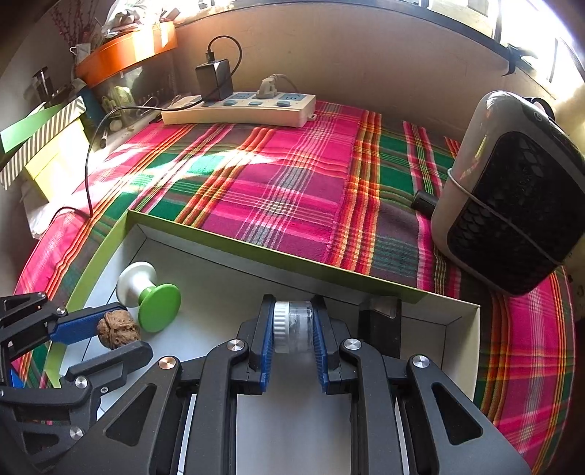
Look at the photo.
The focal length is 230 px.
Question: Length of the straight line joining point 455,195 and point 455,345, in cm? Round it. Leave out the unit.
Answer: 9

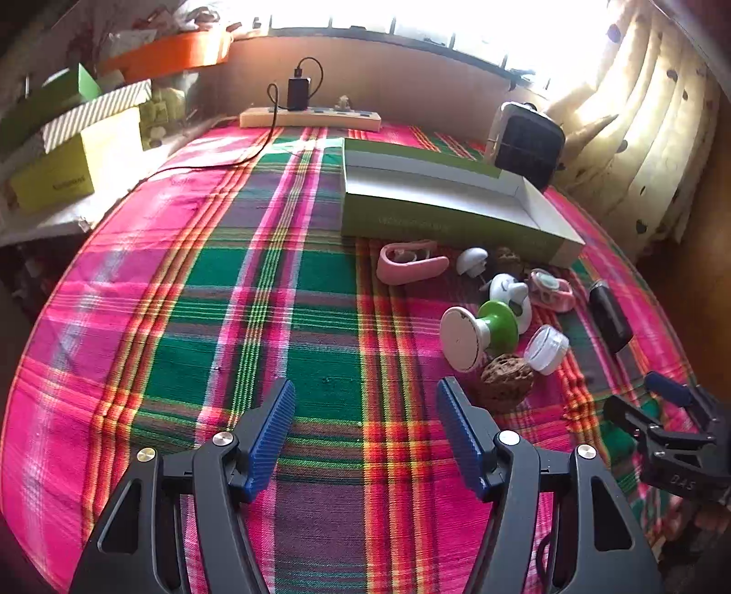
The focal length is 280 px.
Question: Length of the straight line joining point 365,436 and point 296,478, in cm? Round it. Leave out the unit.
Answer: 4

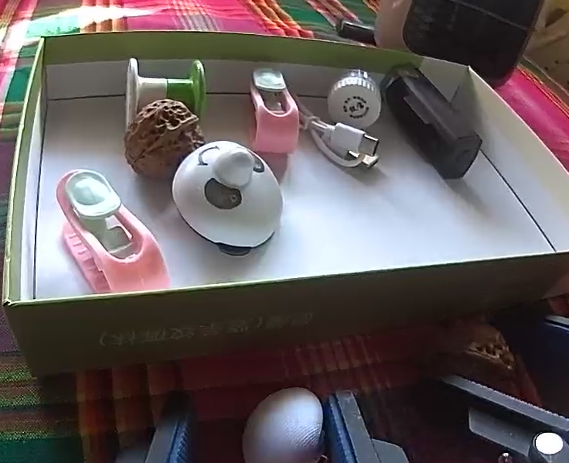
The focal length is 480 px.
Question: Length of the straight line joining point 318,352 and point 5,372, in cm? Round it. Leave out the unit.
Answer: 10

